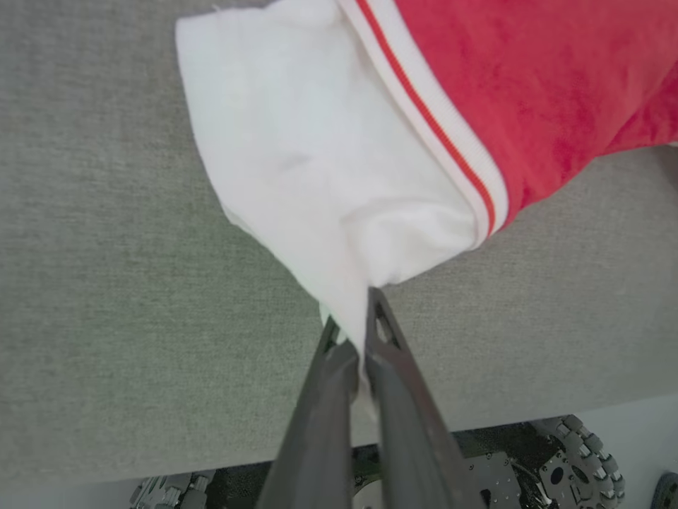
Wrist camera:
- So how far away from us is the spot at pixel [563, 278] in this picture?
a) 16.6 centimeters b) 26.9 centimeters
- a
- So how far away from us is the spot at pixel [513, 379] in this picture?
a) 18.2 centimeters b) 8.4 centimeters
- a
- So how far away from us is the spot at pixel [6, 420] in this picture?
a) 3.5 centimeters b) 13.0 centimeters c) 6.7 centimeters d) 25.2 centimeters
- b
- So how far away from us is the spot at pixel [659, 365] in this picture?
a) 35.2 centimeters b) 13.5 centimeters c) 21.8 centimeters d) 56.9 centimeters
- c
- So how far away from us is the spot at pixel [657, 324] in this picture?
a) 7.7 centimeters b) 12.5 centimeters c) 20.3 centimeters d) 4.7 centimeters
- c
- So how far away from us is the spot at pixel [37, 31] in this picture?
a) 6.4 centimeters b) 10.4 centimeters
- b
